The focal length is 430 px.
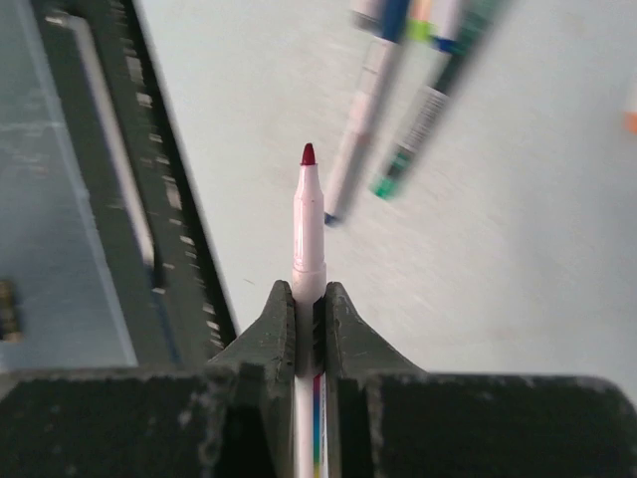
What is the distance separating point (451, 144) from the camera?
205 millimetres

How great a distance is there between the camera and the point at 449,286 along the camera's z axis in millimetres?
219

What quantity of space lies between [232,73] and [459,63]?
0.476 ft

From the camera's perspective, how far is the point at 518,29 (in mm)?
181

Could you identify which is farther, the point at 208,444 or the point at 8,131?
the point at 8,131

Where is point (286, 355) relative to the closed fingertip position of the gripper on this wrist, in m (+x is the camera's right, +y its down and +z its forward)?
(-0.004, 0.005, -0.063)

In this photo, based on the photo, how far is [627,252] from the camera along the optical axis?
0.571 feet

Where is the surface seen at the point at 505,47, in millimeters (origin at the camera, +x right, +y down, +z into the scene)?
(81, -83, 185)

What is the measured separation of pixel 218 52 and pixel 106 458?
0.283 m

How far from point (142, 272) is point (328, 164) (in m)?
0.203

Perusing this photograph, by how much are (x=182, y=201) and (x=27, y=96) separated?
0.236 m

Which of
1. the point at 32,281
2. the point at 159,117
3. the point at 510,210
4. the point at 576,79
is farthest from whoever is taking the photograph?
the point at 32,281

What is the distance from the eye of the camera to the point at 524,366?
205 mm

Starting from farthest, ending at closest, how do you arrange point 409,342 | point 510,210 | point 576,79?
point 409,342
point 510,210
point 576,79

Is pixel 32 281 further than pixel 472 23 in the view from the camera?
Yes

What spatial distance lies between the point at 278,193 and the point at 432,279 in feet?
0.354

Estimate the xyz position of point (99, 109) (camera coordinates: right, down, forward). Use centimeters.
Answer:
(-18.2, -10.8, 35.2)

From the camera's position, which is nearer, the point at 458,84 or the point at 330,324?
the point at 330,324

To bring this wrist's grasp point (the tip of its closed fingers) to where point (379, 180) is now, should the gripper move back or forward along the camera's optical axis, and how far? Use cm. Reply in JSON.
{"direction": "forward", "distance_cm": 7.8}

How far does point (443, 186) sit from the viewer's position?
8.31 inches

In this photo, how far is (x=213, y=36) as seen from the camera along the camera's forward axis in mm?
275

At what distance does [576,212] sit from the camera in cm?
18.1

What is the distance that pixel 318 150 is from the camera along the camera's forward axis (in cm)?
24.7

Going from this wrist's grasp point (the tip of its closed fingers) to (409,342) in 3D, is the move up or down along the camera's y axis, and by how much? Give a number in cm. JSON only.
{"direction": "down", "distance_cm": 3.9}

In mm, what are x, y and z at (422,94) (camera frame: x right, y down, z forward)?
(50, -70, 208)

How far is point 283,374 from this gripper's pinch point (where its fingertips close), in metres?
0.073

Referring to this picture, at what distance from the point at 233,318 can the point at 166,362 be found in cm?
9.6
